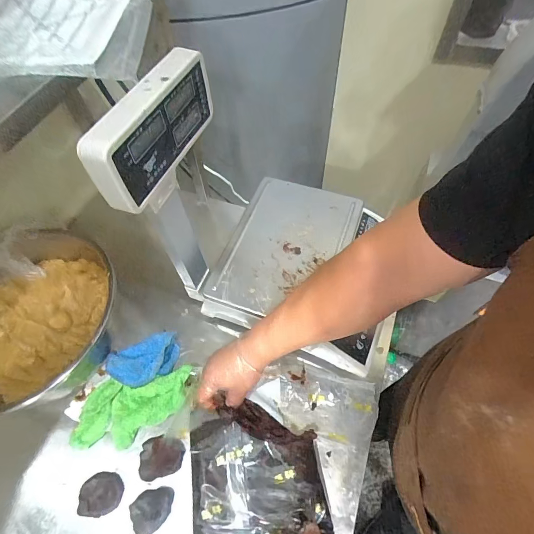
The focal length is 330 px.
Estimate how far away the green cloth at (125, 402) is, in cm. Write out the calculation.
Edge pixels: (70, 443), (192, 368)
Physical size ~ 25.3 cm
Apparent size = sqrt((192 - 70)**2 + (443 - 368)**2) = 143 px
Depth = focal length * physical size / apparent size = 330 * 25.3 / 143 = 58.4 cm
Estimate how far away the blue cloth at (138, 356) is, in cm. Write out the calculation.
Edge pixels: (110, 376), (179, 346)
Physical size ~ 14.0 cm
Apparent size = sqrt((179 - 110)**2 + (376 - 346)**2) = 75 px
Depth = focal length * physical size / apparent size = 330 * 14.0 / 75 = 61.6 cm
